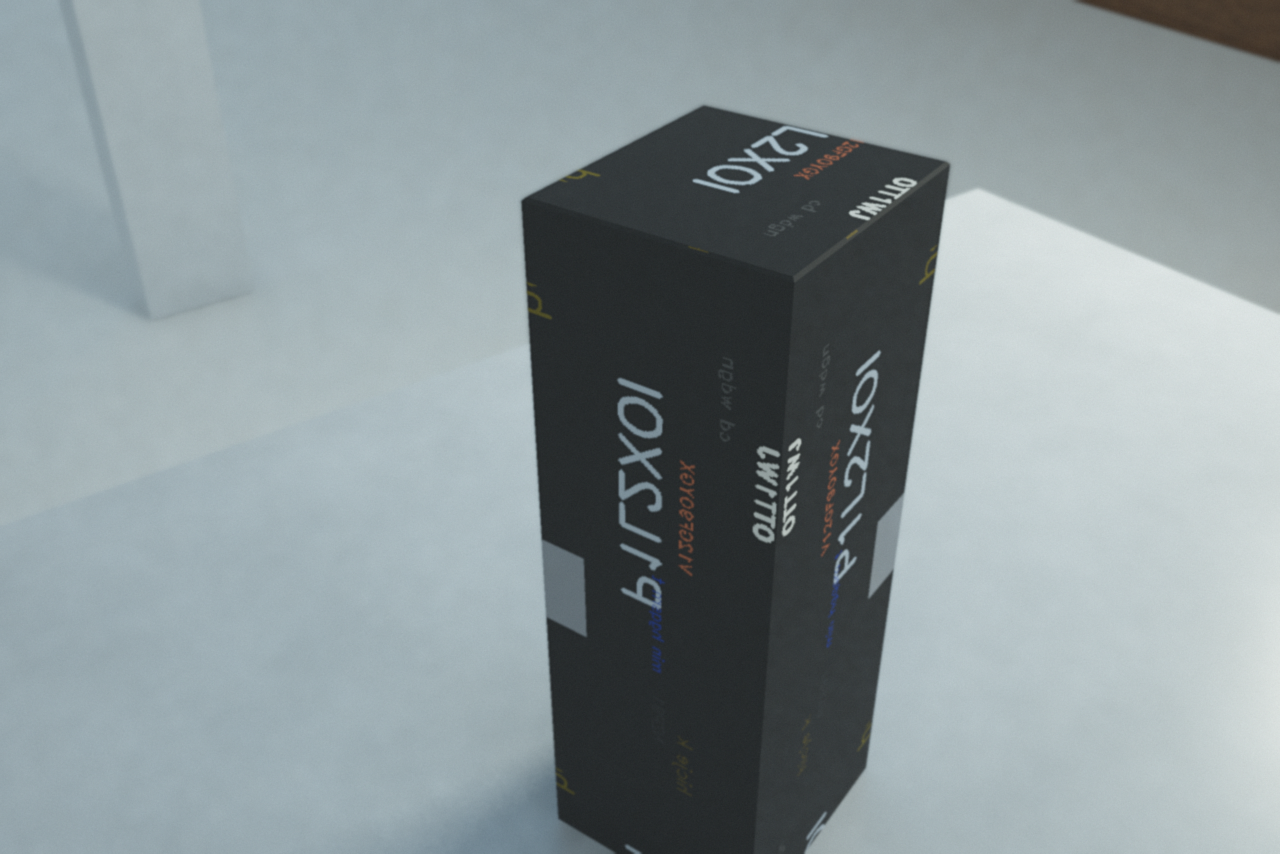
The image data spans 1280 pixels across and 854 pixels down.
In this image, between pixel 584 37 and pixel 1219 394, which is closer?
pixel 1219 394

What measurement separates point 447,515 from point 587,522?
0.706 feet

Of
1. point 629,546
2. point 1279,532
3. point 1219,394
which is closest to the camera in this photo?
point 629,546

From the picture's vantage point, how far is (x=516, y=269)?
226.8cm

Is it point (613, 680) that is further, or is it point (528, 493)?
point (528, 493)

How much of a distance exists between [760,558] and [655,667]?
57 millimetres

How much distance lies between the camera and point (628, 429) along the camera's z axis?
0.290 meters

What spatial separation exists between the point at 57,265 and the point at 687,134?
2.262 m

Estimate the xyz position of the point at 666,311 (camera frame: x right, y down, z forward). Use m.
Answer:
(0.006, -0.024, 0.266)

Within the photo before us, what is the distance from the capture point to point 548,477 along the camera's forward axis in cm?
31.5

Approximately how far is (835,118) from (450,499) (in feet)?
8.339

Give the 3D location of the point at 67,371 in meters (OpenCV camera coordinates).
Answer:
(-0.897, -0.087, 1.979)

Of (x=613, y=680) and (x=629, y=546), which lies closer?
(x=629, y=546)

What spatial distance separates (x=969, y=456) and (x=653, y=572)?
0.928 ft

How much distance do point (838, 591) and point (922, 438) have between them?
25.3cm

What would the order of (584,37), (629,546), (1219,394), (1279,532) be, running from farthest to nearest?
(584,37)
(1219,394)
(1279,532)
(629,546)

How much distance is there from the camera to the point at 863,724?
0.387 metres

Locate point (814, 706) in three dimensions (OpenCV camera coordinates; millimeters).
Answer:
(47, 75, 340)

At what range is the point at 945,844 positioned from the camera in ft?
1.256

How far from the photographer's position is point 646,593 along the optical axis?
314 millimetres

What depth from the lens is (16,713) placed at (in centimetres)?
42.9

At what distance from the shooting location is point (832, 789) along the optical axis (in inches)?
15.02

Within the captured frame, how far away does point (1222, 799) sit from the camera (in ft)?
1.301
